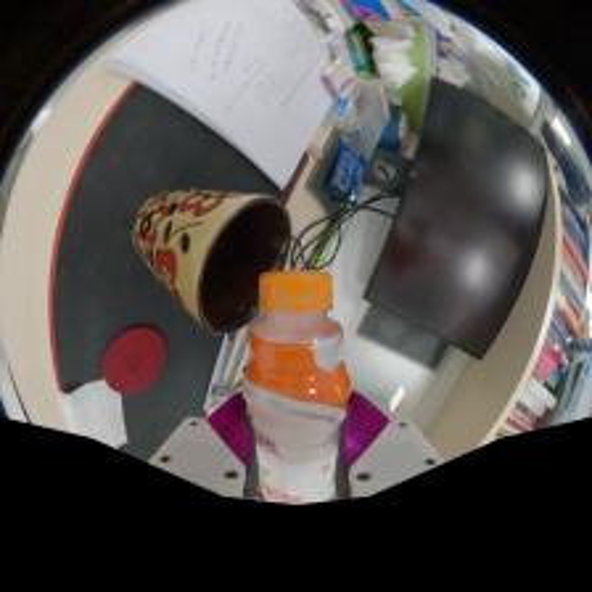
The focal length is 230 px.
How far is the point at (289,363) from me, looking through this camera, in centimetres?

Close to 9.5 centimetres.

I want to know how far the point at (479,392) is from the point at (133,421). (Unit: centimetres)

About 59.1 centimetres apart.

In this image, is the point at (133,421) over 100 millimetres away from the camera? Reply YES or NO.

YES

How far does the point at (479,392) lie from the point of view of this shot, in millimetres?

316 millimetres or so.

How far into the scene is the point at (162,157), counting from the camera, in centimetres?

The camera is 13.2 centimetres from the point at (162,157).

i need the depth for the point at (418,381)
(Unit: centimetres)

It's roughly 47.7 centimetres from the lens.

